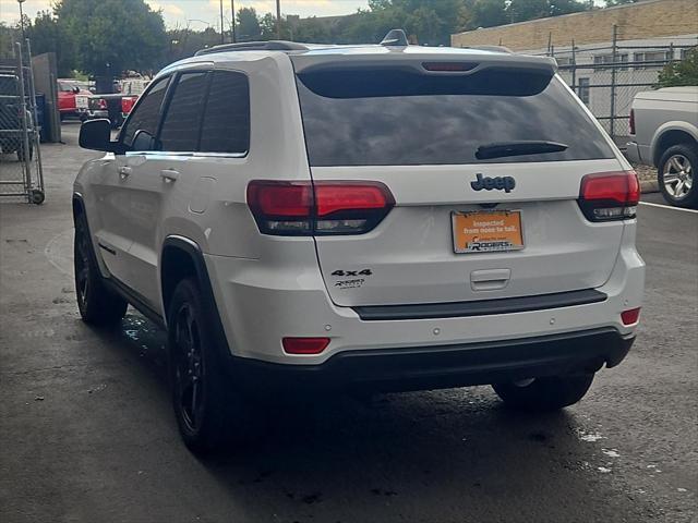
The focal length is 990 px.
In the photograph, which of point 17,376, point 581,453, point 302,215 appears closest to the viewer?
point 302,215

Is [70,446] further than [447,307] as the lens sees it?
Yes

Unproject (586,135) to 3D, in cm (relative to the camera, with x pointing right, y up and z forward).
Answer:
(107, 57, 445)

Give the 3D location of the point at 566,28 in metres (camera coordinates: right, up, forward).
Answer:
(9.05, 9.69, 41.09)

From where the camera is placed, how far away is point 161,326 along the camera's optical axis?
5.27 meters

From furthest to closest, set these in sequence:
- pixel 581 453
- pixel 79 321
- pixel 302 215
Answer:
1. pixel 79 321
2. pixel 581 453
3. pixel 302 215

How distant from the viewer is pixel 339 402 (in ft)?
17.8

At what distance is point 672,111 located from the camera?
1313 cm

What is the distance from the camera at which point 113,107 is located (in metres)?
38.7

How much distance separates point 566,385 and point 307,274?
6.15 feet

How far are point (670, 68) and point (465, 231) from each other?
15.8 meters

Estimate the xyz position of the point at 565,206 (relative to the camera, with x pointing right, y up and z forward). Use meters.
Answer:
(0.92, 0.23, 4.21)

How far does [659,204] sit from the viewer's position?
14.0 meters

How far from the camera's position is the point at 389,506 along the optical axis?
4.11 m

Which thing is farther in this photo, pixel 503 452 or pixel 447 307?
pixel 503 452

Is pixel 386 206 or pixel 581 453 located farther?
pixel 581 453

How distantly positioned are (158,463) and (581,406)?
2.31 m

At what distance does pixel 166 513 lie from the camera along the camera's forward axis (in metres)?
4.04

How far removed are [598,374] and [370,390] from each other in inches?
95.5

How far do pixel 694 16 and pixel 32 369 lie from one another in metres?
32.2

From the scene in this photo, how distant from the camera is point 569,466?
179 inches

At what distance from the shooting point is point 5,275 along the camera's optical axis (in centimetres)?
933

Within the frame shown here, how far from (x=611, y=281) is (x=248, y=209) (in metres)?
1.63
